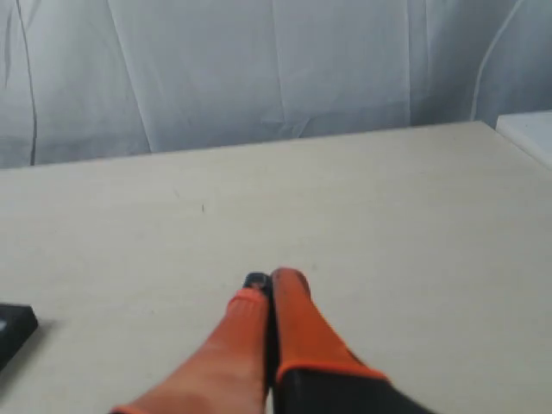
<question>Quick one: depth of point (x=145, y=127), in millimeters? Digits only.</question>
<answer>748</answer>
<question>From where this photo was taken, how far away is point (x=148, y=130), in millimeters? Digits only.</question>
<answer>752</answer>
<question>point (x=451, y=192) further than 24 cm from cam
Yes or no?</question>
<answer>Yes.</answer>
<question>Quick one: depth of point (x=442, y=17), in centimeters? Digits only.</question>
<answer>66.9</answer>
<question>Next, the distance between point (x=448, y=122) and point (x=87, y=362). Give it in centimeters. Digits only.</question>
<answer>67.0</answer>
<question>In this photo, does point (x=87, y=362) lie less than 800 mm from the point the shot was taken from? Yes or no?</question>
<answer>Yes.</answer>
